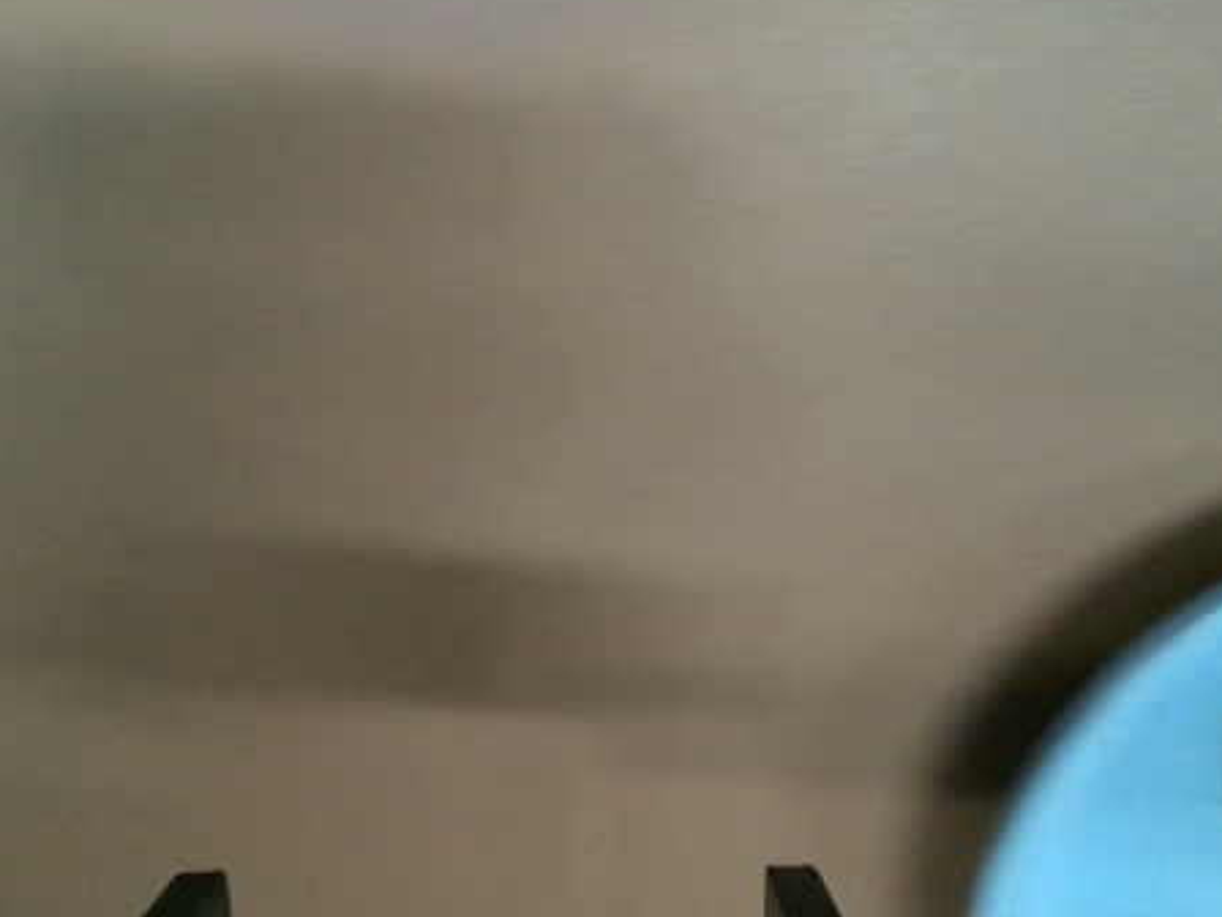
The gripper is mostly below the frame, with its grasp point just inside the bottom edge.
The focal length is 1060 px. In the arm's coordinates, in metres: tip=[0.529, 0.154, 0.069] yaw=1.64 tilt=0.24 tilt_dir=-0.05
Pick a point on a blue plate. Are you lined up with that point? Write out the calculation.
Blue plate: at (1146, 907)
Where the gripper would land: (525, 668)
Gap right in the picture ≈ 0.145 m
Gap up in the picture ≈ -0.061 m
Picture right, in the arm's axes = (cos(yaw), sin(yaw)) = (cos(1.64), sin(1.64)) = (-0.069, 0.998)
Picture up, in the arm's axes = (-sin(yaw), cos(yaw)) = (-0.998, -0.069)
Move = gap right × picture right + gap up × picture up = 0.145 × (-0.069, 0.998) + (-0.061) × (-0.998, -0.069) = (0.051, 0.149) m
Goal = tip + move = (0.529, 0.154) + (0.051, 0.149) = (0.580, 0.303) m
Distance to move = √(0.051² + 0.149²) = 0.157 m
Lined up (within 0.02 m)? 0.157 ≥ 0.02, so no
